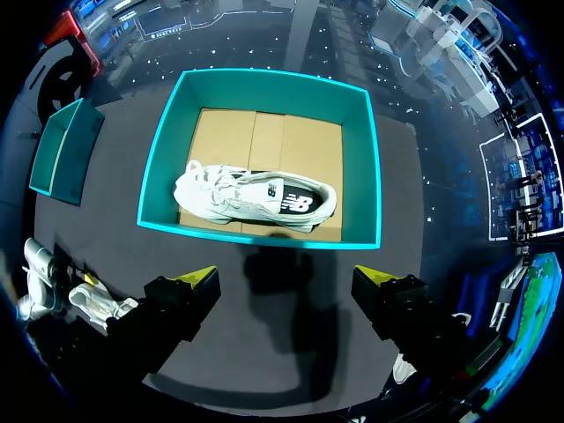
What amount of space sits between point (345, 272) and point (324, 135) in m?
0.320

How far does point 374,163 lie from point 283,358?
1.520 feet

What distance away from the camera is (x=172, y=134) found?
283 mm

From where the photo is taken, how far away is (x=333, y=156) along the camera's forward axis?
0.412 meters

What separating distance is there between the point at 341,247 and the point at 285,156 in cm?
23.5

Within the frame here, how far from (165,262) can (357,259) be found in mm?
432

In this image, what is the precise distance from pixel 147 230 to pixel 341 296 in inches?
18.42

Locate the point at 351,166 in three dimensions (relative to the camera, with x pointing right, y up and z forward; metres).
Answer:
(0.136, 0.078, 0.369)

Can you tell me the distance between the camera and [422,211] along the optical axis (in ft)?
1.427

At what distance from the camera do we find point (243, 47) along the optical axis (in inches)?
17.50

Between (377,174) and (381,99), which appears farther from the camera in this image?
(381,99)

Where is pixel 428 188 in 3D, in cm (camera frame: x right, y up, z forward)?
(43.8, 4.7, 45.1)

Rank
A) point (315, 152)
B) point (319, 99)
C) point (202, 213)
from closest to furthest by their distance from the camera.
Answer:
point (202, 213) → point (319, 99) → point (315, 152)

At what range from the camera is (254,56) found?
440 mm

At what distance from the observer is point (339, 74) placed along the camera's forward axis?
0.468 metres

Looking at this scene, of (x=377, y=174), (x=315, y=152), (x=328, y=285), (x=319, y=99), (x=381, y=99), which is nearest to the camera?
(x=377, y=174)

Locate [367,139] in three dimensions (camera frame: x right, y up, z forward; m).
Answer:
(0.146, 0.114, 0.298)

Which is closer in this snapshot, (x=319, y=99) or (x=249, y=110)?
(x=319, y=99)

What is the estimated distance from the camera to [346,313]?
0.368 meters

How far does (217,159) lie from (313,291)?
35.0 centimetres

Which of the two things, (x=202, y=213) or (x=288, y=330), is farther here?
(x=288, y=330)

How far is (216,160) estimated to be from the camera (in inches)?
14.83

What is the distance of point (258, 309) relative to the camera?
34.7 cm
